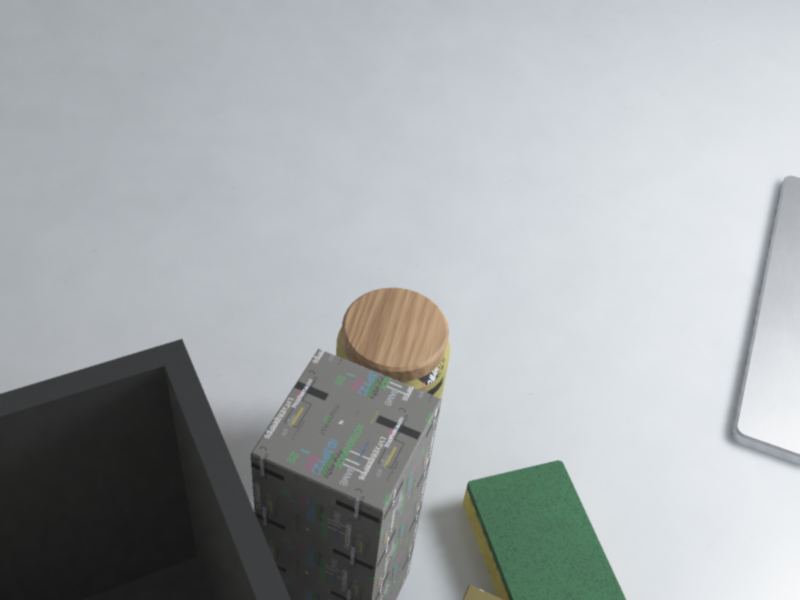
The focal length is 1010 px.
Please report the distance between the lens and the box at (344, 481).
A: 49.2 cm B: 10.9 cm C: 23.1 cm D: 5.1 cm
A: 49.2 cm
Please report the distance between the lens and pixel (185, 535).
A: 21.6 cm B: 65.2 cm C: 37.6 cm D: 113.3 cm
B: 65.2 cm
Please report the distance between the lens and pixel (168, 534).
A: 64.2 cm B: 89.9 cm
A: 64.2 cm
Please report the distance between the lens and pixel (549, 333).
A: 52.6 cm B: 33.2 cm C: 131.9 cm D: 83.3 cm
D: 83.3 cm
Please report the distance between the lens and pixel (371, 21).
A: 154.1 cm B: 216.6 cm C: 77.9 cm D: 109.6 cm
D: 109.6 cm
Please report the distance between the lens and pixel (401, 218).
A: 41.9 cm B: 195.5 cm C: 90.6 cm D: 19.4 cm
C: 90.6 cm
Tell me the distance from the camera to pixel (202, 376).
A: 77.9 cm B: 130.3 cm
A: 77.9 cm
Give me the depth of pixel (206, 585).
A: 31.4 cm B: 66.8 cm
B: 66.8 cm
